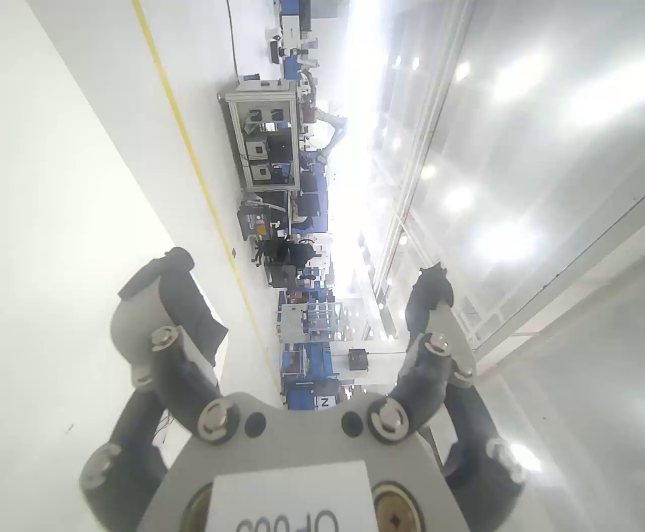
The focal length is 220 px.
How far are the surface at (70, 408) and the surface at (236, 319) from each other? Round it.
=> Around 2.8m
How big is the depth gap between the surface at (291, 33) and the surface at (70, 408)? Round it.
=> Around 5.8m
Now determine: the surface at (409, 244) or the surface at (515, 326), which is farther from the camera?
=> The surface at (409, 244)
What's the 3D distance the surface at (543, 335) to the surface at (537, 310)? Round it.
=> Around 1.0m
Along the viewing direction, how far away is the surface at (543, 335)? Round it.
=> Around 4.9m
